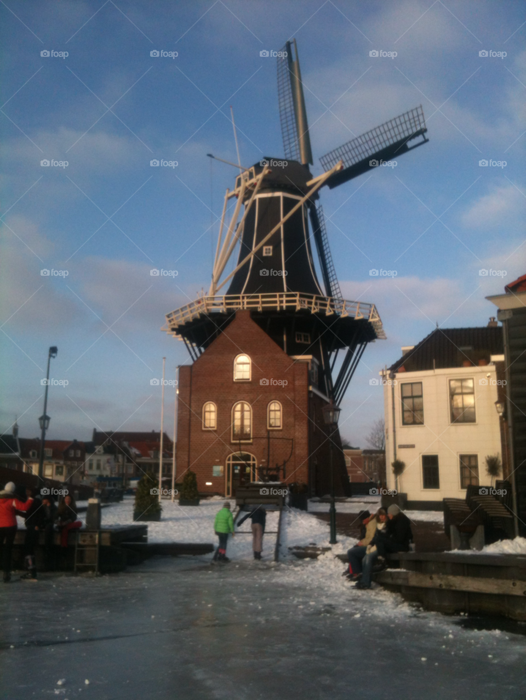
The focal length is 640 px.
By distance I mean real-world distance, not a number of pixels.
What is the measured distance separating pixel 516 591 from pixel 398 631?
184 cm

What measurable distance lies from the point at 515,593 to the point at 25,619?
6.44 meters

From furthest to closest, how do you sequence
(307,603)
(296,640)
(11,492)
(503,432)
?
(503,432) → (11,492) → (307,603) → (296,640)

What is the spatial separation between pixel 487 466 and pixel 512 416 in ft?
55.0

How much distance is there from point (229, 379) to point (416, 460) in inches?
461

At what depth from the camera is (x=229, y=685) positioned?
5.61 m

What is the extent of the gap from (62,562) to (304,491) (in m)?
15.8

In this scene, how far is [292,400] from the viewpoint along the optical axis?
34812 mm

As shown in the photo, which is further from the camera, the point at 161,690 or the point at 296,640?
the point at 296,640

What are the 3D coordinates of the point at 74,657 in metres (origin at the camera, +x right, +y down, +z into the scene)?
(-1.91, 3.13, 6.47)

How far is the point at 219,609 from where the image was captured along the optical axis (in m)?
9.09

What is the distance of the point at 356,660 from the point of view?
21.0ft

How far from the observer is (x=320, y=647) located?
695 centimetres

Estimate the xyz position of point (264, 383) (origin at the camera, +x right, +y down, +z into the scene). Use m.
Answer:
(0.11, 1.86, 35.34)

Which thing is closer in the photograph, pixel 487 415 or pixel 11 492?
pixel 11 492

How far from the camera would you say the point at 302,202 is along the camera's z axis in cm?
3966

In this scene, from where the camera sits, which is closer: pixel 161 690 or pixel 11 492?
pixel 161 690

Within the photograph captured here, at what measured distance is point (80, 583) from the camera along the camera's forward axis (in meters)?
11.7

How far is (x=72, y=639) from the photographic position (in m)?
7.24

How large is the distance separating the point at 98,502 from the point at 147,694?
8.26 metres

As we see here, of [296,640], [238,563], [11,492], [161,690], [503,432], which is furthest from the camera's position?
[503,432]

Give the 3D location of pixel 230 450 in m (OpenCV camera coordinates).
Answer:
(-1.77, 5.57, 35.19)

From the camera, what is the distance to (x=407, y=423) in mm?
29625
